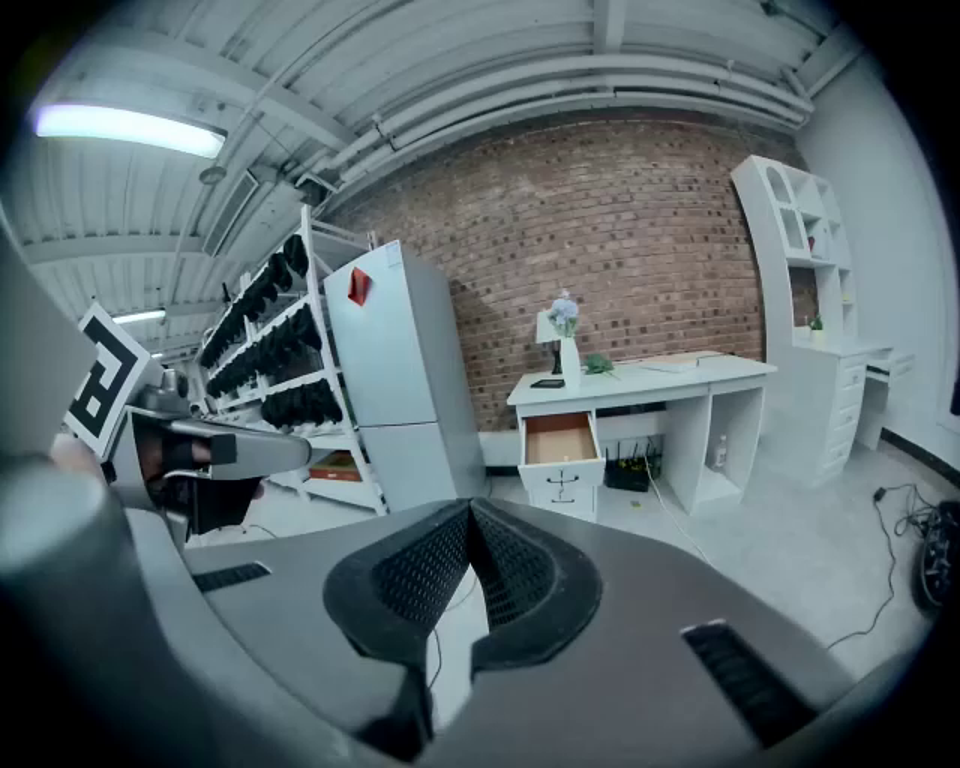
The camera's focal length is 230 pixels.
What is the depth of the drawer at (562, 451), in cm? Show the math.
Actual span ~ 32.5 cm
Endpoints: (522, 456), (597, 448)
Span in pixels = sqrt((597 - 522)**2 + (456 - 448)**2) = 75 px
Depth = focal length * actual span / span in pixels = 230 * 32.5 / 75 = 99.7 cm
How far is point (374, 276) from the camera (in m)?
0.933
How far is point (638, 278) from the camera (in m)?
1.134
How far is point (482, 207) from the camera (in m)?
1.273
